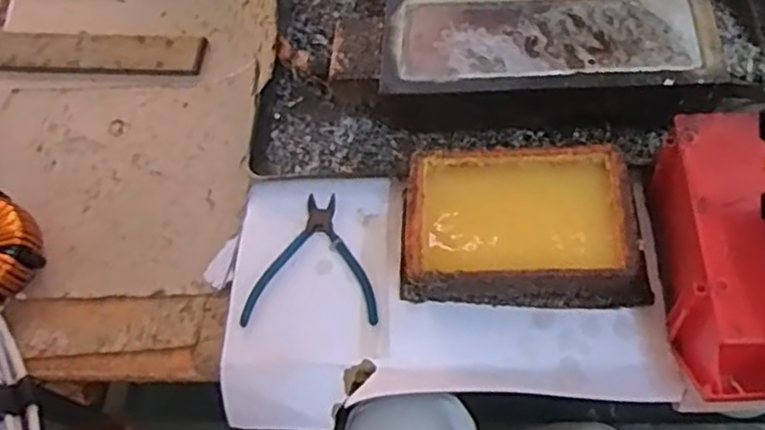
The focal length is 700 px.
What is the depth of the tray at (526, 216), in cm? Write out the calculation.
Edge pixels: (401, 229), (640, 229)
Actual span across the view ≈ 22.4 cm
Span in pixels = 640 − 401 = 239 px
Distance from the camera = focal length × actual span ÷ span in pixels = 700 × 22.4 ÷ 239 = 65.6 cm
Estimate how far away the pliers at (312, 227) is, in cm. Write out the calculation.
Edge pixels: (240, 315), (379, 314)
Actual span across the view ≈ 13.6 cm
Span in pixels = √((379 − 240)² + (315 − 314)²) = 139 px
Distance from the camera = focal length × actual span ÷ span in pixels = 700 × 13.6 ÷ 139 = 68.5 cm
